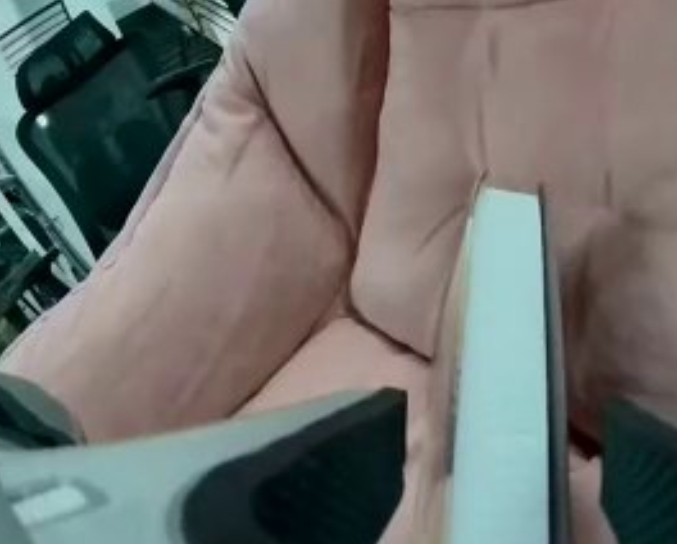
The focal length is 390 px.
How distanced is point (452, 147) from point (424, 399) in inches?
8.00

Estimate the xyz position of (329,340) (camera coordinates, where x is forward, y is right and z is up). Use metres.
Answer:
(0.394, -0.010, -0.065)

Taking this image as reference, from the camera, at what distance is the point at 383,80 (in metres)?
0.348

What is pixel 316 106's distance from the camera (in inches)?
14.22

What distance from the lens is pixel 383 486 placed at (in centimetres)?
9.8

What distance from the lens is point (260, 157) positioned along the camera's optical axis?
38.2 cm

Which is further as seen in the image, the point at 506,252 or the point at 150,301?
the point at 150,301

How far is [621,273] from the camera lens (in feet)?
0.526

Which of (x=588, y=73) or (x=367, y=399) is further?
(x=588, y=73)

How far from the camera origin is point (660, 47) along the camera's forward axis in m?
0.124

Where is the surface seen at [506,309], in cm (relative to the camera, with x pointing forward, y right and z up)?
(9.7, 4.3, -1.1)

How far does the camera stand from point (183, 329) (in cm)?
36.1

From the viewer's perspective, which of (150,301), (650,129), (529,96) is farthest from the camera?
(150,301)

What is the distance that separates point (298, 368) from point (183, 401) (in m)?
0.107

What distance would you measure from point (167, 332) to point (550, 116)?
0.350 meters

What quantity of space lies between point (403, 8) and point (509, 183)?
193mm

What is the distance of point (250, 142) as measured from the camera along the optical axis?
1.254 ft

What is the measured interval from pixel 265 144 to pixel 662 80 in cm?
34.5

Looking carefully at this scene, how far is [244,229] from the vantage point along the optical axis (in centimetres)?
37.4

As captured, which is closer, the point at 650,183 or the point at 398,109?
the point at 650,183

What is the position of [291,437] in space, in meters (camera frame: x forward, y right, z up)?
(0.077, -0.010, -0.031)

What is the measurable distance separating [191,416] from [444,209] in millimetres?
290

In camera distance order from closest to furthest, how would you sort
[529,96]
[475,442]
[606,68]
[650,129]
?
[475,442], [650,129], [606,68], [529,96]
